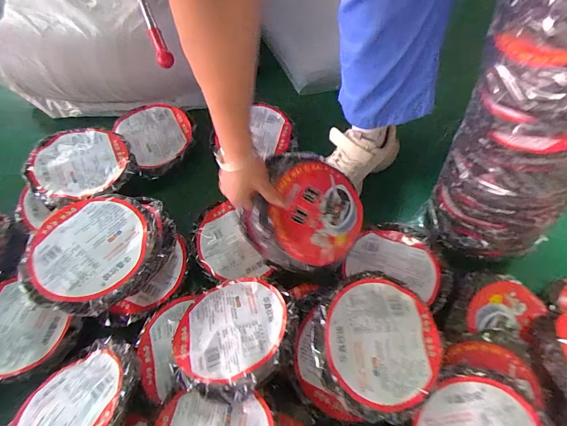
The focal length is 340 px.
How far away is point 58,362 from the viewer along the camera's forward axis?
49.0 cm

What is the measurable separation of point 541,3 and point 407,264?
368mm

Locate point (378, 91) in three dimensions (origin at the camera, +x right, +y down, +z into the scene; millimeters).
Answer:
(142, -181, 500)

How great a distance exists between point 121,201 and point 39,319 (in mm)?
226

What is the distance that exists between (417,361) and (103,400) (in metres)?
0.391

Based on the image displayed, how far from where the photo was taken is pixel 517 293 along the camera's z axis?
531mm

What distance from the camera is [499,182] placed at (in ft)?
1.471

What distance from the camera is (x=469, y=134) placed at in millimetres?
463

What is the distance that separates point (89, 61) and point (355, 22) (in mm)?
577

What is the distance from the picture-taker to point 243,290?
0.491 metres

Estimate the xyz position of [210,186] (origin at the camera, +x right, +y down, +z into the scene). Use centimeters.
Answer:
(-15.7, -5.8, 72.1)

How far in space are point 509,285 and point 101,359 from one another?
619 millimetres

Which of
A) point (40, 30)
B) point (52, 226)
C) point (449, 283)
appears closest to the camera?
point (52, 226)

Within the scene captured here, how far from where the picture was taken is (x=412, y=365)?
1.367ft

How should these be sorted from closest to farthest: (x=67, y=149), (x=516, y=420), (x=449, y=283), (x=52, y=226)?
1. (x=516, y=420)
2. (x=52, y=226)
3. (x=449, y=283)
4. (x=67, y=149)

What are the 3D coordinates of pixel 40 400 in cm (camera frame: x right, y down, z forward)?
(-32.4, 24.9, 44.7)

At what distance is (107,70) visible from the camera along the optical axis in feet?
2.315

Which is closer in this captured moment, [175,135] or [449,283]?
[449,283]

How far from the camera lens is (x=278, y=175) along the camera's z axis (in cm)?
47.0

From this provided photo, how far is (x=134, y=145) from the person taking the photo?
0.650 metres

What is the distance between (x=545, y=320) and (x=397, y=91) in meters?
0.413

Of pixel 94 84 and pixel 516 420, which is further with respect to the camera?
pixel 94 84
